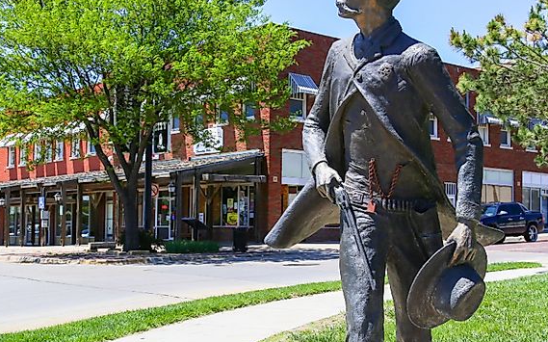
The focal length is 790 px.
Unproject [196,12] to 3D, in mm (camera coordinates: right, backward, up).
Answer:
(-2562, -26200, 5270)

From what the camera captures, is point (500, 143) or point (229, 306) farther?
point (500, 143)

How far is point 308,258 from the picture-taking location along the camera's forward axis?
78.8 ft

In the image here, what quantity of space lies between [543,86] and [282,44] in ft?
45.7

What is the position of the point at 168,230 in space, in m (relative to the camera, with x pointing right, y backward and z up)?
(-5.16, -38.01, -2.91)

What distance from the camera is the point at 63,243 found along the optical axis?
1549 inches

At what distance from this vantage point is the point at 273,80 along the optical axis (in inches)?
1065

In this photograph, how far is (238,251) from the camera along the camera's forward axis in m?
27.8

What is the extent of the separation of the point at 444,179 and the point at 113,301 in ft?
94.8

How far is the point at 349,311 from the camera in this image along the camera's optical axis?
401 cm

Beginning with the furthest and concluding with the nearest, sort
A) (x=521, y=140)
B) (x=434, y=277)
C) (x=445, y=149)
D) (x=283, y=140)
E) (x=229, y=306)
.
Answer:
1. (x=445, y=149)
2. (x=283, y=140)
3. (x=521, y=140)
4. (x=229, y=306)
5. (x=434, y=277)

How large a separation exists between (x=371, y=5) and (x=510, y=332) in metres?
5.82

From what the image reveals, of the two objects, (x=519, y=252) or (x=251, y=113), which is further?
(x=251, y=113)

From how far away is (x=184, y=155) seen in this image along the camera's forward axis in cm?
3887

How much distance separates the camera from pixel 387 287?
46.5ft

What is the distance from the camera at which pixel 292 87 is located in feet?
113

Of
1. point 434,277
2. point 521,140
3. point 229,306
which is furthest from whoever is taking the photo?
point 521,140

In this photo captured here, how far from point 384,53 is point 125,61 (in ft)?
68.0

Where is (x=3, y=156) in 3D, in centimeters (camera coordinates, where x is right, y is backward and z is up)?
(-1796, -5153, 97)

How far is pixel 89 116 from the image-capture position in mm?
26434

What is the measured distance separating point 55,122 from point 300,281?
1256cm

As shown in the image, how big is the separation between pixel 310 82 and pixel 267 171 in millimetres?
4473

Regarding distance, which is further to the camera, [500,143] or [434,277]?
[500,143]
